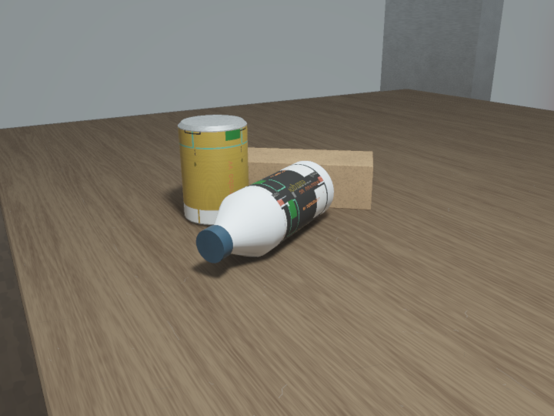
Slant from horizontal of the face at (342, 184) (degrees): 90
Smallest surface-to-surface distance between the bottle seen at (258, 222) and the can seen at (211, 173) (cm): 2.0
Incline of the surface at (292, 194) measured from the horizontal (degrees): 50
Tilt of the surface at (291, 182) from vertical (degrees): 60
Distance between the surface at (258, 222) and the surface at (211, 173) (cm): 10.7
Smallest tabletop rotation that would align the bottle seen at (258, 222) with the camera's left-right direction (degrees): 59
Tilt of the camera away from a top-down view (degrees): 69
